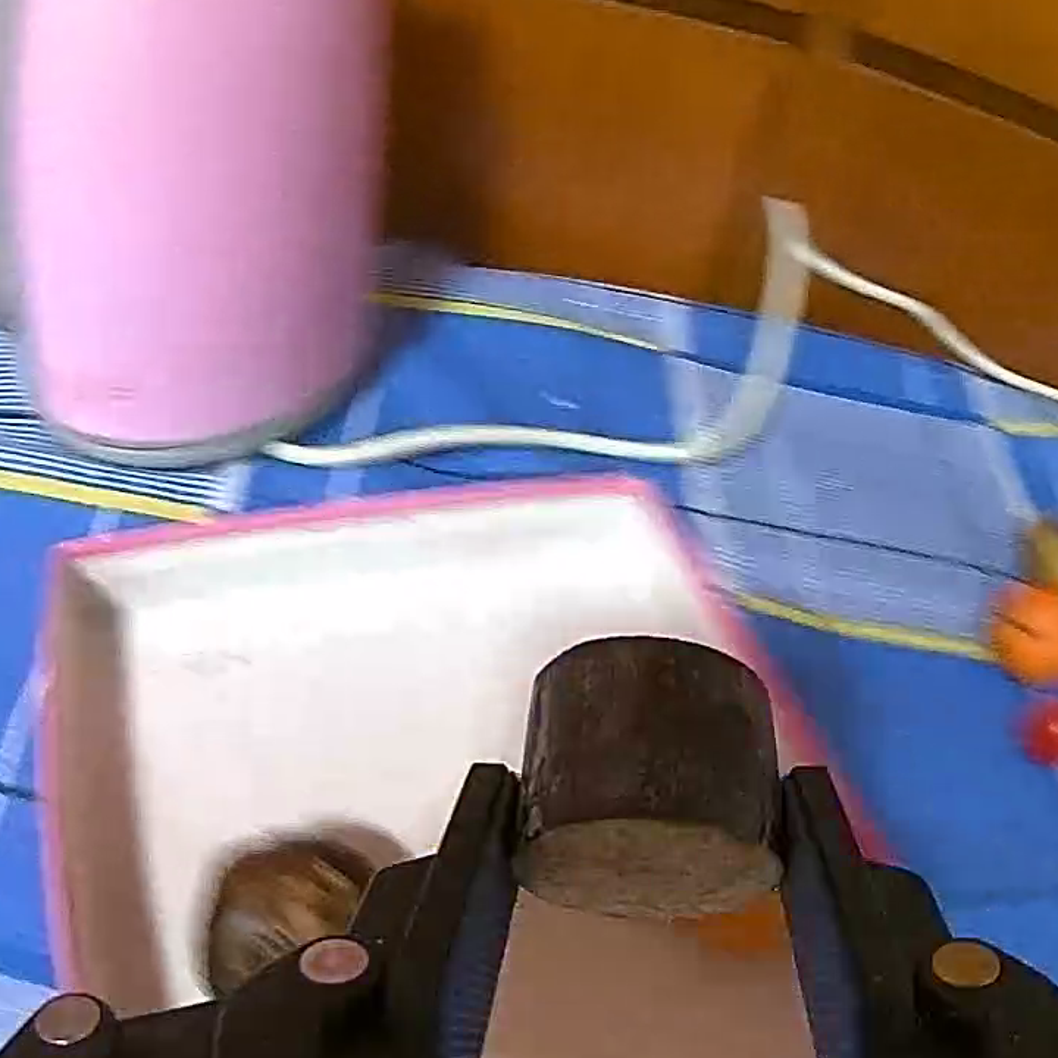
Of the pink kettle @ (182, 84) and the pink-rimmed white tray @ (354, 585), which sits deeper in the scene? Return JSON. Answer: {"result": "pink-rimmed white tray"}
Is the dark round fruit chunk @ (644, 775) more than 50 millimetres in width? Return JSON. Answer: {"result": false}
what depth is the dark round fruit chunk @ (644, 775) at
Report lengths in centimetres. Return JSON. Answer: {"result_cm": 10.3}
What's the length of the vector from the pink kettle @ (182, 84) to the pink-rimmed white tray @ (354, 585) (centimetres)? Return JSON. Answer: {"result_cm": 15.9}
